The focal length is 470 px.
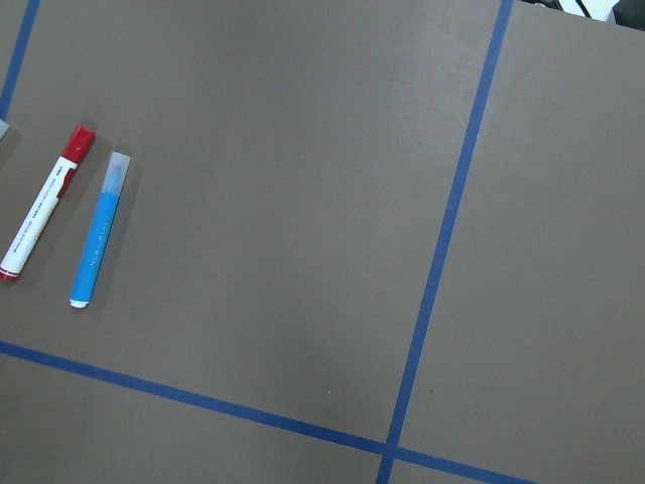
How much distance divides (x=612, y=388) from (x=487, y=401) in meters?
0.105

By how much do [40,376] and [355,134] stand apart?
1.109 ft

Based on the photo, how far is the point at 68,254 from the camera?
0.399 m

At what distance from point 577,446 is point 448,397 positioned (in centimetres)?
11.4

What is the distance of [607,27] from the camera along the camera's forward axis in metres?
0.402

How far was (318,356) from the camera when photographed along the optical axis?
39.2 cm

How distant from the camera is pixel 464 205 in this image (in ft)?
1.302

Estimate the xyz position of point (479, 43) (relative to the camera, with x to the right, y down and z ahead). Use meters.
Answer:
(0.136, -0.171, 0.403)

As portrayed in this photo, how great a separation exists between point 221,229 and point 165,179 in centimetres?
6.4

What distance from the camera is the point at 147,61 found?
406 millimetres

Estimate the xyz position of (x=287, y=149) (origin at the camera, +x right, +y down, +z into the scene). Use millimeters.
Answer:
(-30, -78, 401)

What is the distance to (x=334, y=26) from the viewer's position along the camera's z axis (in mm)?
405

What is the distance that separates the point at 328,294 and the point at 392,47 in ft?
0.725

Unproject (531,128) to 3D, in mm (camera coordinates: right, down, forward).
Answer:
(179, -96, 399)

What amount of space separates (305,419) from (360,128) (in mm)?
251

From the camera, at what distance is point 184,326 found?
39.4 cm

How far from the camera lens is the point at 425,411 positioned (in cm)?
38.9

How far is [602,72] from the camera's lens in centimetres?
40.1
